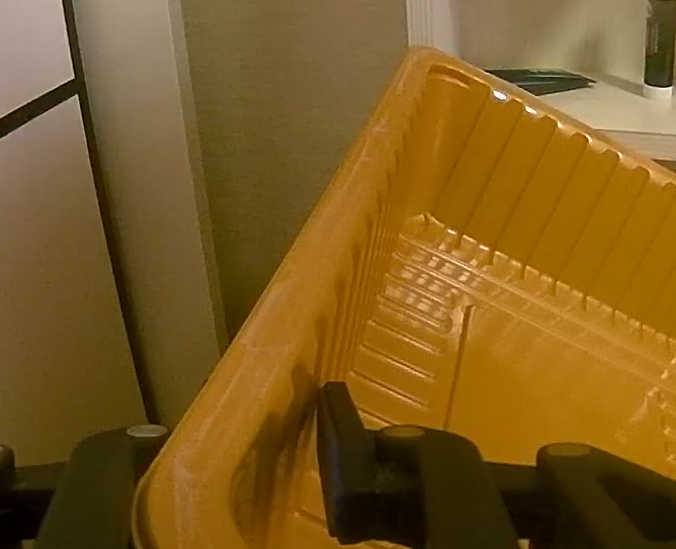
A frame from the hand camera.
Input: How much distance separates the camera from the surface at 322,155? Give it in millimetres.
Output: 485 millimetres.
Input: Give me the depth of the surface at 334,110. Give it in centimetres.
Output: 46.7 centimetres.
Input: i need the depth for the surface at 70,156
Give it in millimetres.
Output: 432 millimetres.
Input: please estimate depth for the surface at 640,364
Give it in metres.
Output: 0.294 metres.
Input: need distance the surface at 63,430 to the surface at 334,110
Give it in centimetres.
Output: 27.0 centimetres.
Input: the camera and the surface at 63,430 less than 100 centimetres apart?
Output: Yep.
